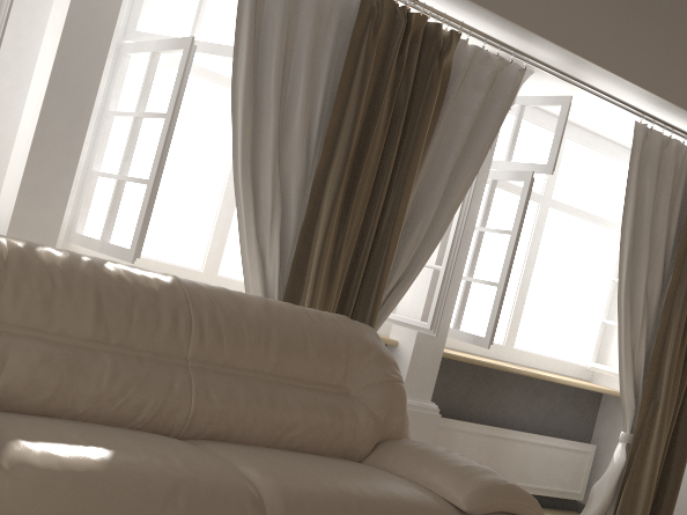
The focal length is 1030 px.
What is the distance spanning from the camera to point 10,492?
2.20 metres

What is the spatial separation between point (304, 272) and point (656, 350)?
2.33 m

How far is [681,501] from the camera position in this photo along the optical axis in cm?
596

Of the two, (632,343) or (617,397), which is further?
(617,397)

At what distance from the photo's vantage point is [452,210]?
183 inches

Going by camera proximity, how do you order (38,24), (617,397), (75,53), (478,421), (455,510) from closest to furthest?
(455,510)
(75,53)
(38,24)
(478,421)
(617,397)

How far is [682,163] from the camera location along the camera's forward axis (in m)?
5.58

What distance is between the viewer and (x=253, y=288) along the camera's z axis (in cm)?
412

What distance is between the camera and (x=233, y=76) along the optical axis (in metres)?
3.94

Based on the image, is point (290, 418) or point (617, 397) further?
point (617, 397)

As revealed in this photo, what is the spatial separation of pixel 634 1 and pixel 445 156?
1255 mm

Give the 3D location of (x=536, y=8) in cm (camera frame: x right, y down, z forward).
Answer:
(85, -110, 455)

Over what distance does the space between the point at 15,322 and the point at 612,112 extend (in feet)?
12.8

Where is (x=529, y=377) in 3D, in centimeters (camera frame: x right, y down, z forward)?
(110, 71, 614)

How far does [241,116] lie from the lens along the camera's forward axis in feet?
13.0

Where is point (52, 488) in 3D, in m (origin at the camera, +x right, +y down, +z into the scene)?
(-0.64, 0.51, 2.26)

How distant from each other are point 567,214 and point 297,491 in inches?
159

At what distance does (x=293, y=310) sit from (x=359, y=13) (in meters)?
1.36

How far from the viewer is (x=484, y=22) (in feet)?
15.1

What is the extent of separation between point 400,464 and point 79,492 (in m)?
1.30

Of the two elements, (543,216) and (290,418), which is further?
(543,216)

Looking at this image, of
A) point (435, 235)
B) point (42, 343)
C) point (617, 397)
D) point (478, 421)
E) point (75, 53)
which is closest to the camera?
point (42, 343)

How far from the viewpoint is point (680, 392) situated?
18.8 ft
